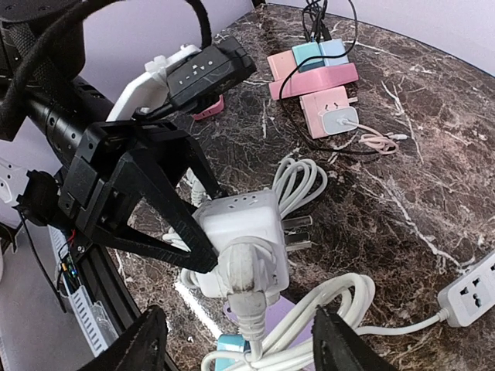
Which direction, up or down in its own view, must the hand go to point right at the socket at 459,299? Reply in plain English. To point right at the socket at 459,299, the image-frame shift for the gripper is down.
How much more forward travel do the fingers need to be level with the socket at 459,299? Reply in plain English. For the fingertips to be even with the socket at 459,299, the arm must advance 61 mm.
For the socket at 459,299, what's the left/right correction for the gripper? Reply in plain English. The left/right gap between the gripper fingers and the socket at 459,299 measures 226 mm right.
